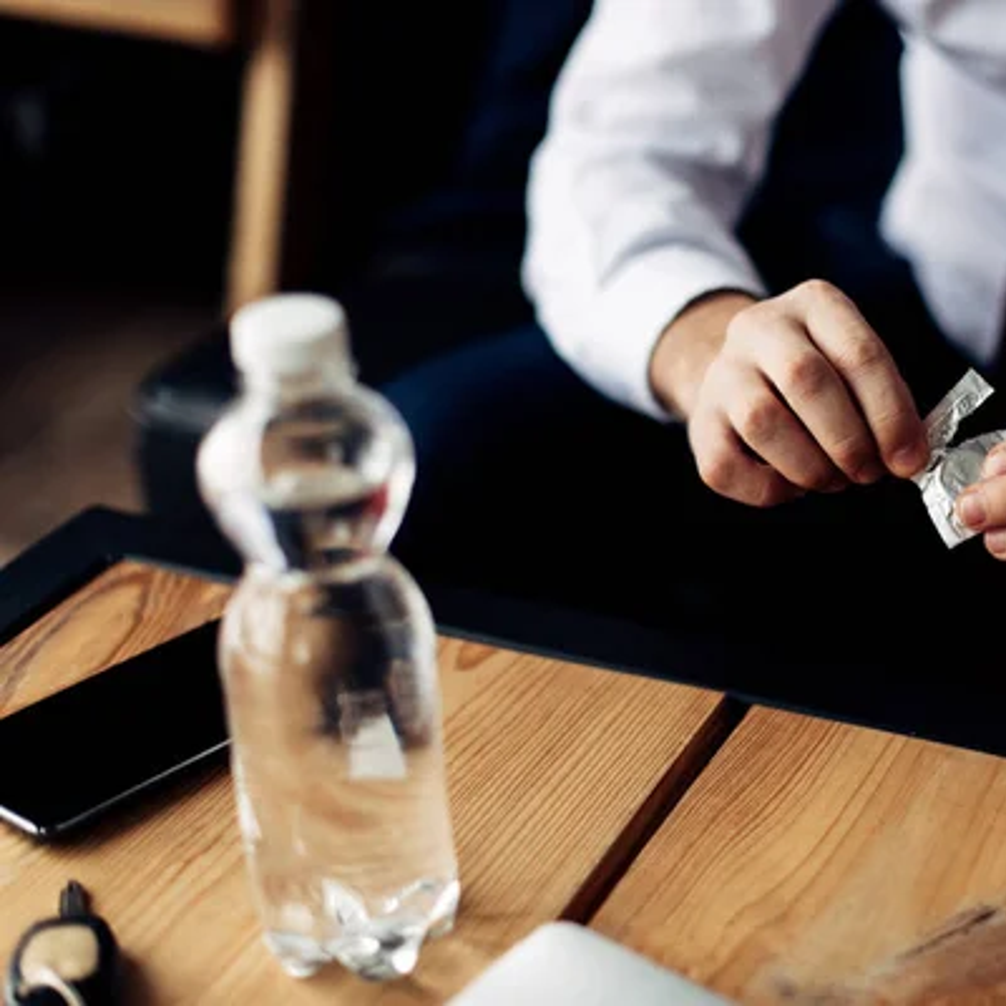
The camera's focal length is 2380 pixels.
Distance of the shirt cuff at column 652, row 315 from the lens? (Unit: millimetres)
1087 millimeters.
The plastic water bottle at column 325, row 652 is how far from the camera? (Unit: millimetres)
703 millimeters.
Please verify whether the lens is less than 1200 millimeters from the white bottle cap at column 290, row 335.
Yes.
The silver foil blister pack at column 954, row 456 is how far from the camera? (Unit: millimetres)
852 millimeters.
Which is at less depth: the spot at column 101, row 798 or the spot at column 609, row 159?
The spot at column 101, row 798.
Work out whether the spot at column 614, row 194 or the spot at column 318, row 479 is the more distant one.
The spot at column 614, row 194.
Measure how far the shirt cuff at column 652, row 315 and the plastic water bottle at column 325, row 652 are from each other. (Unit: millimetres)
414 millimeters.
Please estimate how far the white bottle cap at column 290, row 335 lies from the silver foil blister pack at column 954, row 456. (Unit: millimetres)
286 millimeters.
